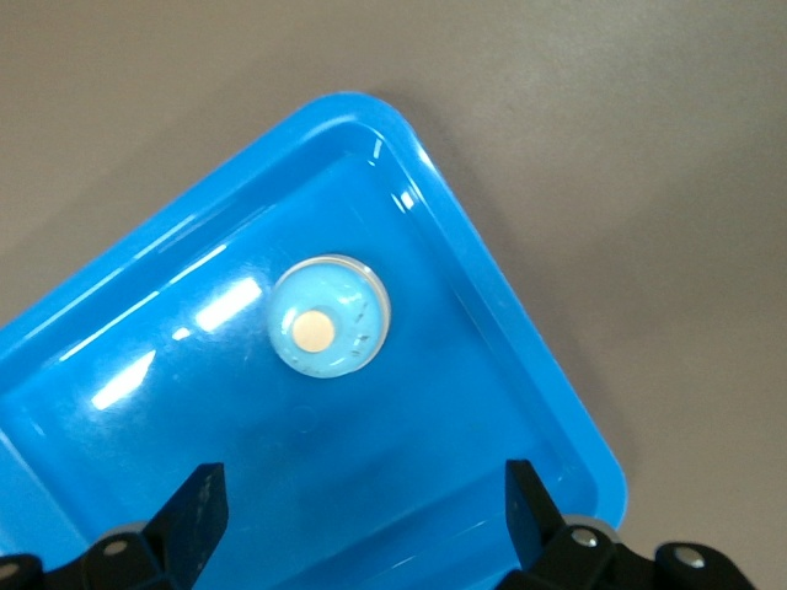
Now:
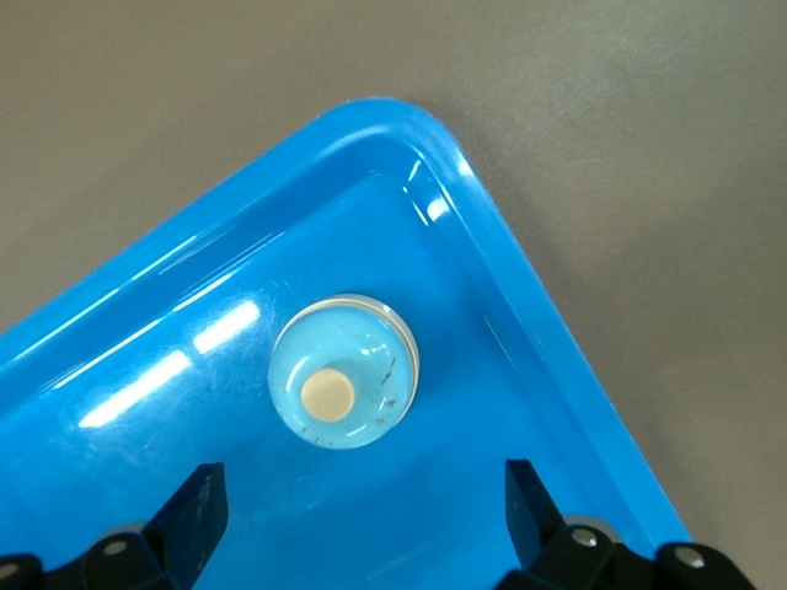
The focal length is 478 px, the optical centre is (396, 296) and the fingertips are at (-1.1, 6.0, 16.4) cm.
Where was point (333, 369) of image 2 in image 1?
[317, 311]
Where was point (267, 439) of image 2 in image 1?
[266, 387]
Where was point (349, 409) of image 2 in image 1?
[331, 342]
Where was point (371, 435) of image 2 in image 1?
[350, 365]
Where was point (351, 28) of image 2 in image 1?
[326, 32]
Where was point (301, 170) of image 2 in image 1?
[287, 152]
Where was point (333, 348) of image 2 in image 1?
[318, 296]
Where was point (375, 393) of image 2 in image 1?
[351, 330]
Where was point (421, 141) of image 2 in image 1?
[382, 128]
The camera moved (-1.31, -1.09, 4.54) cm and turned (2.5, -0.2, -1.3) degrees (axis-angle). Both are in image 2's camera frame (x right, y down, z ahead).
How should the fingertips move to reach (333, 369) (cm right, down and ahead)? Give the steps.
Same point in image 1: (317, 311)
Lens distortion: small
Corrected for the turn = (317, 311) rotated by (-2.5, 0.2, 1.3) degrees = (318, 330)
Parallax in y = 330 - 369 = -39 px
Pixels from centre = 330 - 296 = 34 px
Depth = (focal length · move down - pixels from centre · move ahead) / parallax = (478 · (-1.09) - 34 · 4.54) / (-39) = (-521.02 - 154.36) / (-39) = -675.38 / (-39) = 17.3 cm
Right of the camera = (x - centre x) · depth / focal length = (333 - 396) · 17.3 / 478 = -2.3 cm
Down from the camera = (y - centre y) · depth / focal length = (369 - 296) · 17.3 / 478 = 2.6 cm
From the fingertips = (right, down, depth) - fingertips = (-2.3, 2.6, 17.3) - (-1.1, 6.0, 16.4) = (-1.2, -3.4, 0.9) cm
Between the fingers? no
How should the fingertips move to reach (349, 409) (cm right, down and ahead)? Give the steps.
Same point in image 1: (331, 342)
Lens distortion: small
Corrected for the turn = (331, 342) rotated by (-2.5, 0.2, 1.3) degrees = (331, 362)
Parallax in y = 362 - 409 = -47 px
Pixels from centre = 362 - 296 = 66 px
Depth = (focal length · move down - pixels from centre · move ahead) / parallax = (478 · (-1.09) - 66 · 4.54) / (-47) = (-521.02 - 299.64) / (-47) = -820.66 / (-47) = 17.5 cm
Right of the camera = (x - centre x) · depth / focal length = (349 - 396) · 17.5 / 478 = -1.7 cm
Down from the camera = (y - centre y) · depth / focal length = (409 - 296) · 17.5 / 478 = 4.1 cm
From the fingertips = (right, down, depth) - fingertips = (-1.7, 4.1, 17.5) - (-1.1, 6.0, 16.4) = (-0.6, -1.9, 1.1) cm
Between the fingers? maybe
